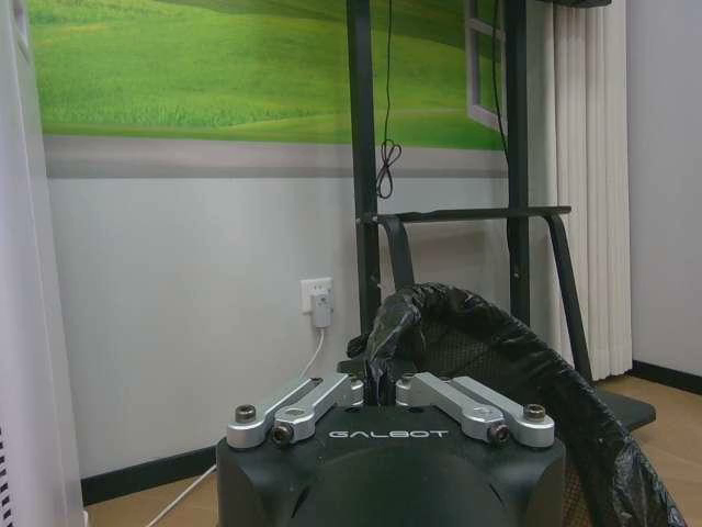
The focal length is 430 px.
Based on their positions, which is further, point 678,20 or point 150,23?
point 678,20

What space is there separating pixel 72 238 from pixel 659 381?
1.731 meters

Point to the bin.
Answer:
(516,362)

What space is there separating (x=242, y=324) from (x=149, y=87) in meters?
0.561

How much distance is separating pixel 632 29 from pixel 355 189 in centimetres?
112.9

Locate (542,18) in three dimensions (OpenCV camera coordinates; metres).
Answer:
(0.550, -0.732, 1.242)

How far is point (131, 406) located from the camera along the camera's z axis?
942 mm

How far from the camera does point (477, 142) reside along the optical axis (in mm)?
1317

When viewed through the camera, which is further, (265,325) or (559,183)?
(559,183)

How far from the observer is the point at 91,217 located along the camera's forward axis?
0.885 meters

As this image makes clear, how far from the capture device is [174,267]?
37.90 inches

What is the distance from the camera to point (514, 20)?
1198 millimetres

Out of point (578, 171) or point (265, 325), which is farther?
point (578, 171)

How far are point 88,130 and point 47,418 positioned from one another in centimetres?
61.9

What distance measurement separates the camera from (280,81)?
3.405 feet

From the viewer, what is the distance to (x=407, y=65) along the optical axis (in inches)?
46.88

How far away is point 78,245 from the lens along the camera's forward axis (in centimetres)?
87.8

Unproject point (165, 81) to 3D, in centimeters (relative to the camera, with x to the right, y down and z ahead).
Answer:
(-40.6, -40.8, 92.9)
